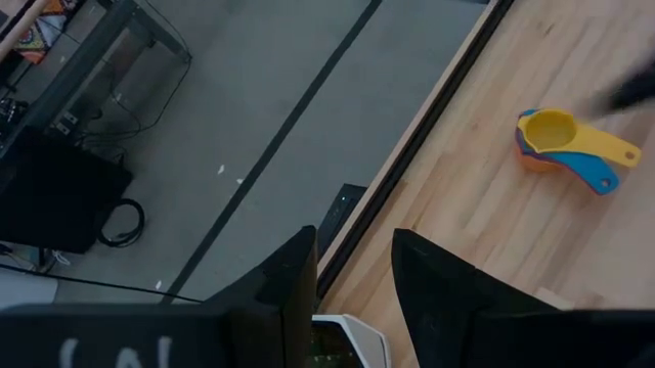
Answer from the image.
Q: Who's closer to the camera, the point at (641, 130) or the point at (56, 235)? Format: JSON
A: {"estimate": "point at (641, 130)"}
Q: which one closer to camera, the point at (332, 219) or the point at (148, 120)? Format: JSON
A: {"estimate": "point at (332, 219)"}
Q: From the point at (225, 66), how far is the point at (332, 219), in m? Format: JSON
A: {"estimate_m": 1.74}
